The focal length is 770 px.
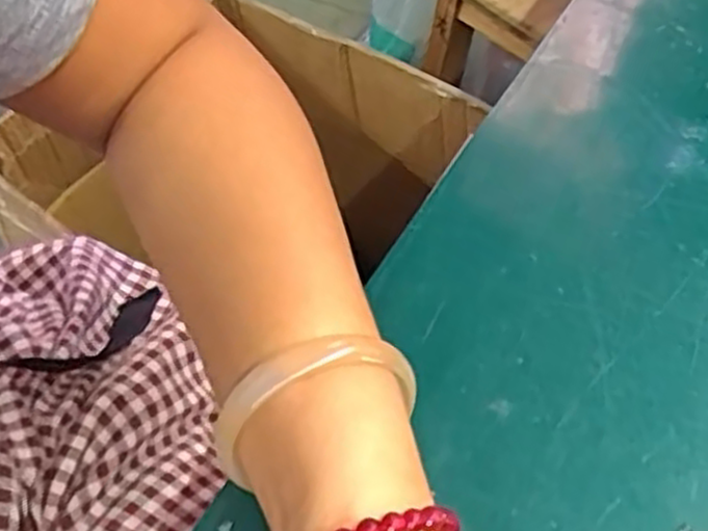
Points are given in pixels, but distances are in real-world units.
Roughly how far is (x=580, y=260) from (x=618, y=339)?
0.134 ft

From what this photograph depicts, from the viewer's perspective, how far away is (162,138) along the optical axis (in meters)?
0.30

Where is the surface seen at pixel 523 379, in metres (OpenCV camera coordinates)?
(0.066, 0.044, 0.298)

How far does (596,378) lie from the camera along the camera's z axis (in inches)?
11.53

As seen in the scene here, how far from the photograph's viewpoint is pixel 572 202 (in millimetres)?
346

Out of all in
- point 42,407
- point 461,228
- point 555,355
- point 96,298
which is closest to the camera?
point 555,355

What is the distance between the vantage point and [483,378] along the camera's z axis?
301 millimetres

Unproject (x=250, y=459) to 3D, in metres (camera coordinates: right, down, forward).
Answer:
(-0.027, 0.054, 0.236)

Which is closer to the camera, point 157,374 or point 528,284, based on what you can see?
point 528,284

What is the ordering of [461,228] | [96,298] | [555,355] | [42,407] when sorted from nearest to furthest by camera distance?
[555,355] → [461,228] → [42,407] → [96,298]

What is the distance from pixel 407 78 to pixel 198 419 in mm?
446

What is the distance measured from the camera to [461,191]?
35.4cm

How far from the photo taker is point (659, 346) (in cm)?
30.0

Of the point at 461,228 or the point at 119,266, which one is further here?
the point at 119,266

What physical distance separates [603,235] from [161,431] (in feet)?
0.78

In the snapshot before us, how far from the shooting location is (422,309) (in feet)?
1.04

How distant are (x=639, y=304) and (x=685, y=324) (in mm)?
20

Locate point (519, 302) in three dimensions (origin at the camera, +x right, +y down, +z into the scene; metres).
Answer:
(0.069, 0.015, 0.315)

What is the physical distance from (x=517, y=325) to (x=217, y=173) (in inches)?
5.10

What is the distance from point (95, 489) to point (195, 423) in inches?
2.44

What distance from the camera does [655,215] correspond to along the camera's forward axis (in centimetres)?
33.6

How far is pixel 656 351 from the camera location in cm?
29.9
